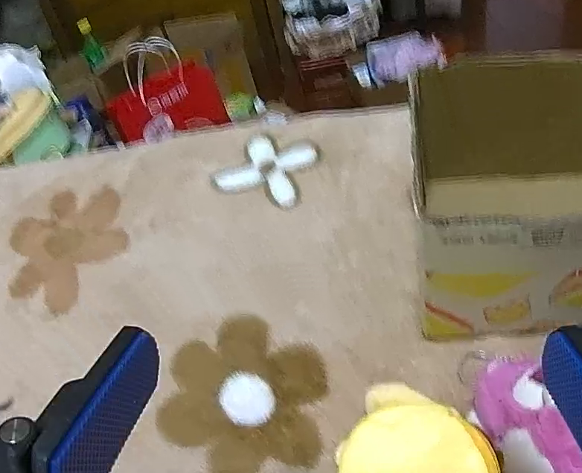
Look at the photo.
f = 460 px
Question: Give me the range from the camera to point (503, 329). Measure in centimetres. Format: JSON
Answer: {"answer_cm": 25.1}

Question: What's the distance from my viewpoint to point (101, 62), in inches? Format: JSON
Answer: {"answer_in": 40.7}

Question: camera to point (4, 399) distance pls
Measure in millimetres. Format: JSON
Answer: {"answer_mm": 309}

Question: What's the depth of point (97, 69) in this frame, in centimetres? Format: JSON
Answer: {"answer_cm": 102.2}

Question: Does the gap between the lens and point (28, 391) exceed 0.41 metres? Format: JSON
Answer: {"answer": false}

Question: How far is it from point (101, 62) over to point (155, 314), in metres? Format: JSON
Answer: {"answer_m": 0.934}

